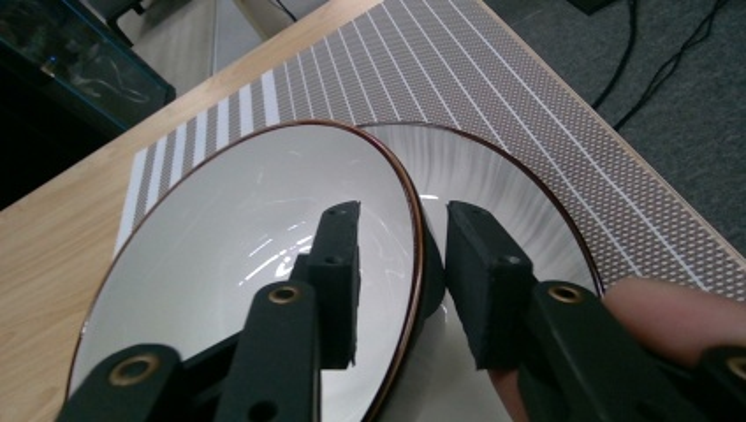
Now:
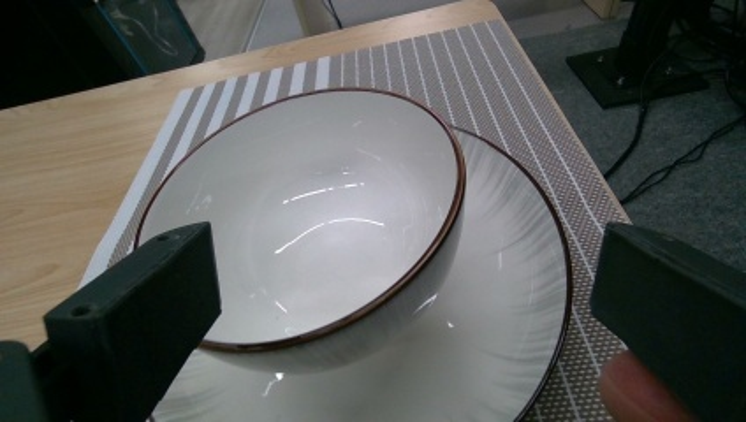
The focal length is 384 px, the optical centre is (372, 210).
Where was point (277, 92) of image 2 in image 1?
[228, 128]
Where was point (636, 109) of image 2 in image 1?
[624, 4]
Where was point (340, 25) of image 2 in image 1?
[293, 18]
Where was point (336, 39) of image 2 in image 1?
[277, 45]
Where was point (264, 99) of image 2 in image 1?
[217, 140]
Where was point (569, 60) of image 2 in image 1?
out of view
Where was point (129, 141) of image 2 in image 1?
[98, 226]
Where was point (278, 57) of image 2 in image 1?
[222, 86]
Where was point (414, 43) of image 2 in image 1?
[355, 25]
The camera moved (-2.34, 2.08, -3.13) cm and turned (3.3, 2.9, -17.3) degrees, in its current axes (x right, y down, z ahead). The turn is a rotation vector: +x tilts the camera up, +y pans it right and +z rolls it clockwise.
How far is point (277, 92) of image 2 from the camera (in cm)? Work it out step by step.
Same point in image 1: (228, 128)
Lens distortion: small
With the camera's turn undone = (228, 128) rotated by (-3.3, -2.9, 17.3) degrees = (236, 107)
Shift in x = 236 - 277 = -41 px
Pixels from centre = 236 - 372 = -136 px
Depth = (focal length * move right - pixels from centre * move ahead) / shift = (384 * (-2.34) - (-136) * (-3.13)) / (-41) = (-898.56 - 425.68) / (-41) = -1324.24 / (-41) = 32.3 cm
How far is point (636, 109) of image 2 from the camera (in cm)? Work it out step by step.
Same point in image 1: (624, 4)
Lens distortion: small
With the camera's turn undone = (624, 4) rotated by (-3.3, -2.9, 17.3) degrees = (635, 113)
Shift in y = 113 - 109 = 4 px, too small to triangulate
Depth ≈ 114.6 cm
